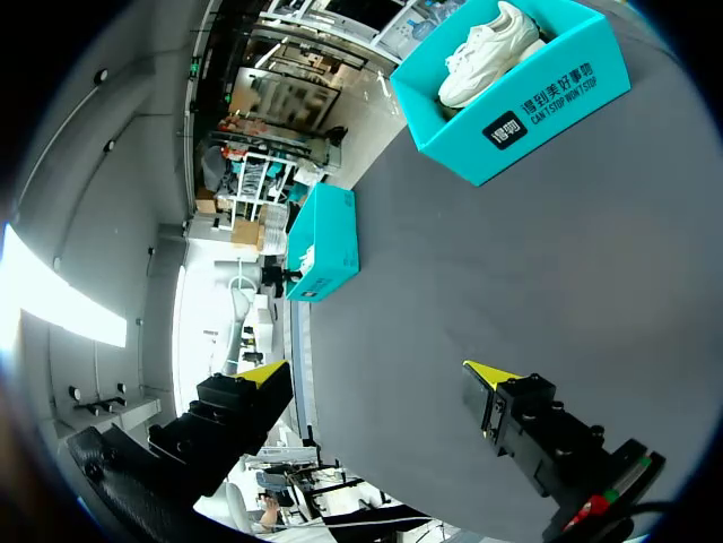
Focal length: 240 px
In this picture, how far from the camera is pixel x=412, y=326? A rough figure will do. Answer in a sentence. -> Pixel x=412, y=326 lies at roughly 19 in from the camera.
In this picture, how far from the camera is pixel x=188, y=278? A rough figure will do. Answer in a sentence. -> Pixel x=188, y=278 lies at roughly 145 in from the camera.
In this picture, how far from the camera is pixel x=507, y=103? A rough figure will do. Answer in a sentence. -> Pixel x=507, y=103 lies at roughly 8 in from the camera.
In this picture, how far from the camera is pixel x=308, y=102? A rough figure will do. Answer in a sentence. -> Pixel x=308, y=102 lies at roughly 157 in from the camera.
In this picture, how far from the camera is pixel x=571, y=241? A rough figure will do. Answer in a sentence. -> Pixel x=571, y=241 lies at roughly 9 in from the camera.
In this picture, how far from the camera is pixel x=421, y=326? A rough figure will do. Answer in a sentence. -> Pixel x=421, y=326 lies at roughly 18 in from the camera.
